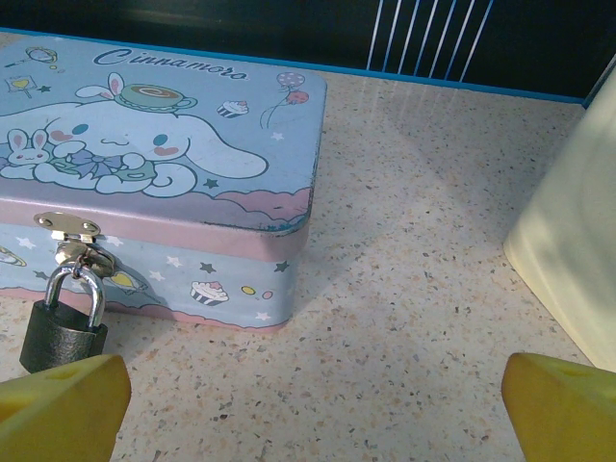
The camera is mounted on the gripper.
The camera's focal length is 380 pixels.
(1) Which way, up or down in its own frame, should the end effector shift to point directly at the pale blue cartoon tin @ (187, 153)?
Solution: Up
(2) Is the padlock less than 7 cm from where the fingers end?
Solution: No
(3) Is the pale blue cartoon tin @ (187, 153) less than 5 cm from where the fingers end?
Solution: No
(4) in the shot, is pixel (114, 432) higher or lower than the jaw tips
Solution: Lower
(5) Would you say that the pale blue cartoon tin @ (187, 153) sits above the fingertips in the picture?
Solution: Yes
